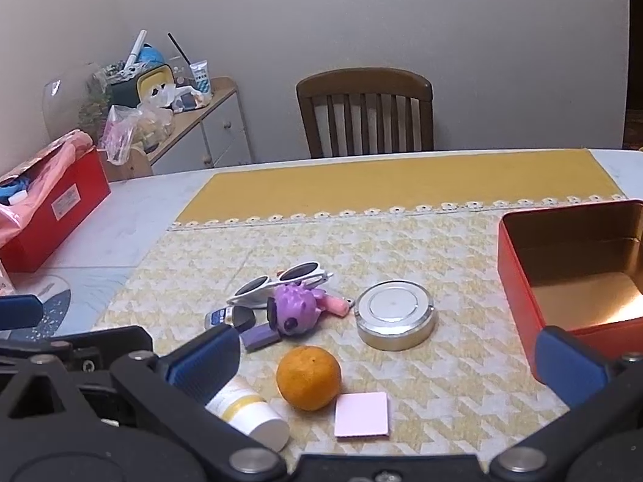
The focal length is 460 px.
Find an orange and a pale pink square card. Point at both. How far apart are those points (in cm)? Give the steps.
Orange: at (308, 372), depth ≈ 32.8 cm
Pale pink square card: at (360, 414), depth ≈ 33.1 cm
Difference across the image ≈ 5.2 cm
Depth difference = 33.1 - 32.8 = 0.3 cm
Straight-line distance = sqrt(difference across the image^2 + depth difference^2) = sqrt(5.2^2 + 0.3^2) = 5.2 cm
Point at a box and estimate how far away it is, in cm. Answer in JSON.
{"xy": [607, 273], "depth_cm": 45.7}
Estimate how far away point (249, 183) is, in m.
0.74
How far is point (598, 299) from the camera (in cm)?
42.6
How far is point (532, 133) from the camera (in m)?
1.40
